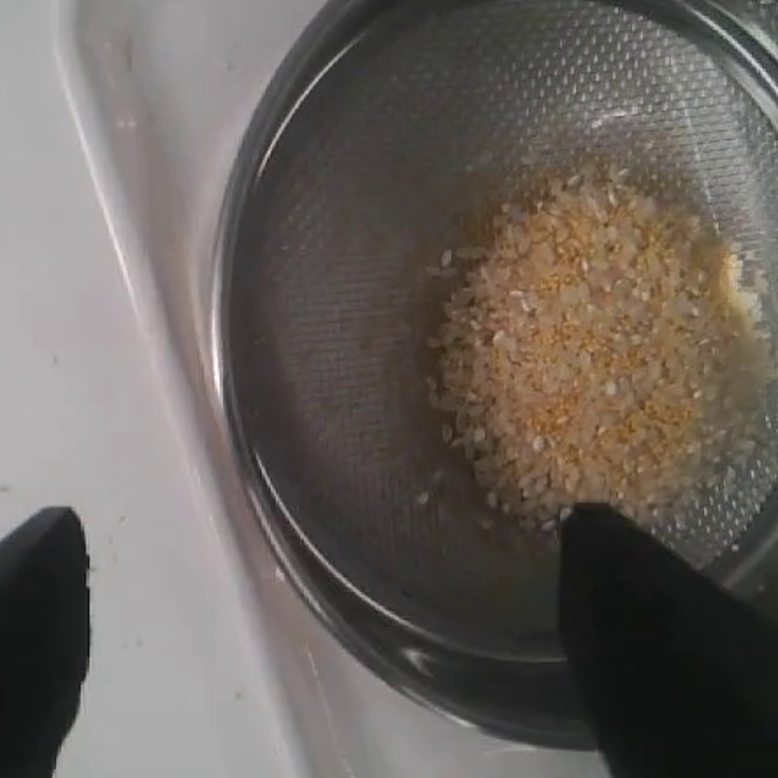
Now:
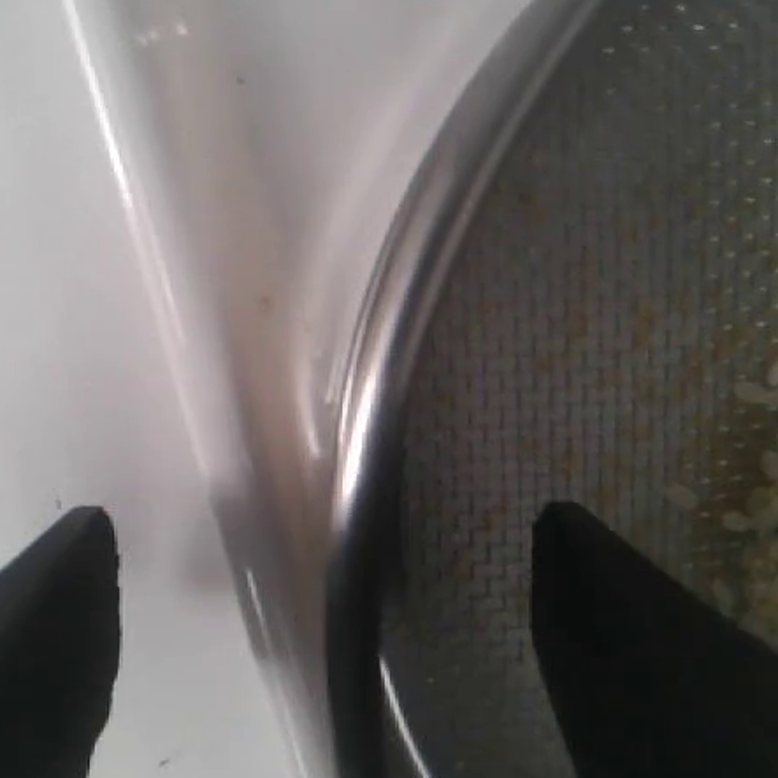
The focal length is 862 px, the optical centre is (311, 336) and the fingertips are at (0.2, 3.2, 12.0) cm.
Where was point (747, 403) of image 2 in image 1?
[433, 277]
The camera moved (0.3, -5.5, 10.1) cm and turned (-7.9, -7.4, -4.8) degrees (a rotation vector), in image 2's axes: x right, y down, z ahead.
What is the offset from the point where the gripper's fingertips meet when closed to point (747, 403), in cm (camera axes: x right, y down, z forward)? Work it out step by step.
Match in image 1: (433, 277)
Lens distortion: small
Without the rotation = (433, 277) rotated by (7.9, 7.4, 4.8) degrees = (563, 168)
Parallax in y = 168 - 403 = -235 px
Pixels from centre = 168 - 336 = -168 px
Depth = (focal length × move down - pixels from centre × move ahead) / parallax = (862 × (-5.5) - (-168) × 10.1) / (-235) = (-4741 - (-1696.8)) / (-235) = -3044.2 / (-235) = 13.0 cm
Right of the camera = (x - centre x) × depth / focal length = (747 - 311) × 13.0 / 862 = 6.6 cm
Down from the camera = (y - centre y) × depth / focal length = (403 - 336) × 13.0 / 862 = 1.0 cm
Offset = (right, down, depth) - fingertips = (6.6, 1.0, 13.0) - (0.2, 3.2, 12.0) = (6.4, -2.2, 1.0) cm
Between the fingers? no
